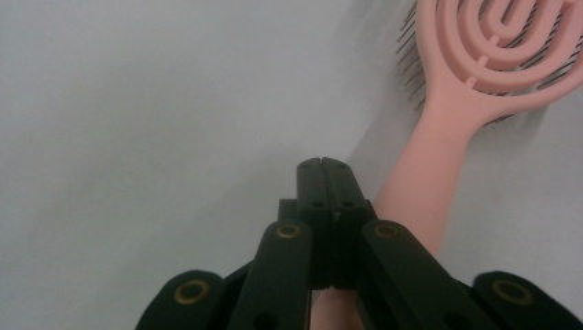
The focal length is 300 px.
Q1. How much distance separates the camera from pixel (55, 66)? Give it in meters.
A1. 0.130 m.

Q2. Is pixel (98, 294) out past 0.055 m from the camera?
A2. Yes.

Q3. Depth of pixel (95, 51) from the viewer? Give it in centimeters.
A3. 13.4 cm.

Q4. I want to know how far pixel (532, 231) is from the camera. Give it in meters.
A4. 0.122 m.

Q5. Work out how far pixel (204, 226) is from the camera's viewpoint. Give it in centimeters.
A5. 11.4 cm.

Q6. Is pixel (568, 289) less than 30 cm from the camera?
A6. Yes.

